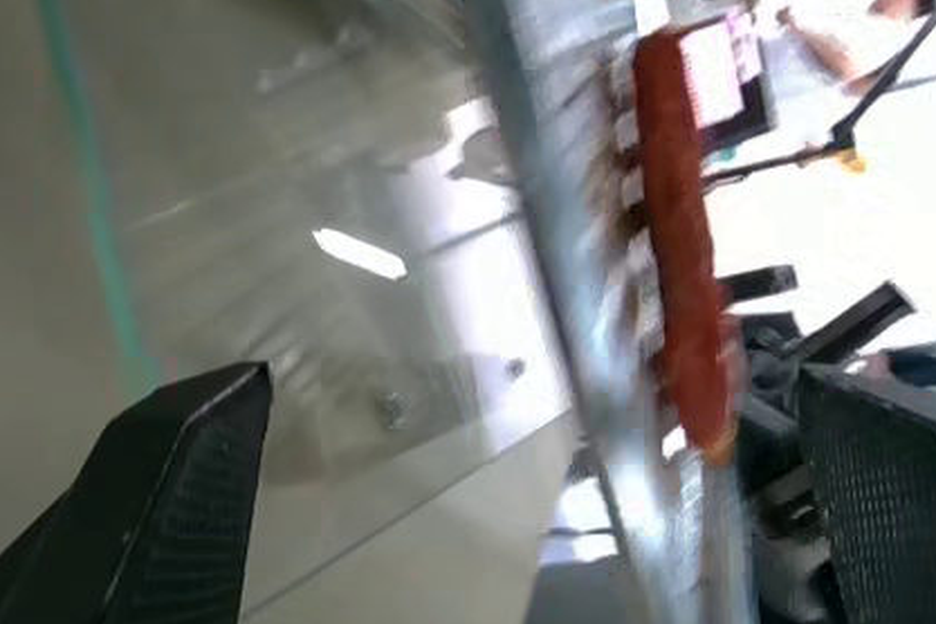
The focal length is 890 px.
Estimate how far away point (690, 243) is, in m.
0.180
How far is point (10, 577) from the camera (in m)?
0.064
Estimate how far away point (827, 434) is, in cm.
9.7
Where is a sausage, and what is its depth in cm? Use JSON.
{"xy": [701, 378], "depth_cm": 17.7}
